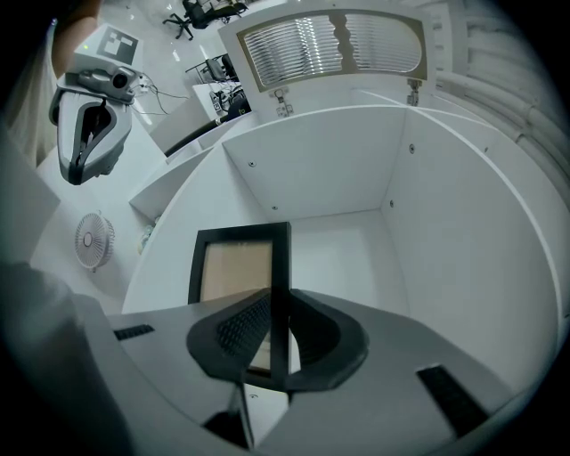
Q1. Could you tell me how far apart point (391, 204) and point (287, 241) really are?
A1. 26.7 cm

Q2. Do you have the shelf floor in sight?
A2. Yep

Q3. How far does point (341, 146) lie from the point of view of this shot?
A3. 19.5 cm

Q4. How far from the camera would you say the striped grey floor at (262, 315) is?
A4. Not found

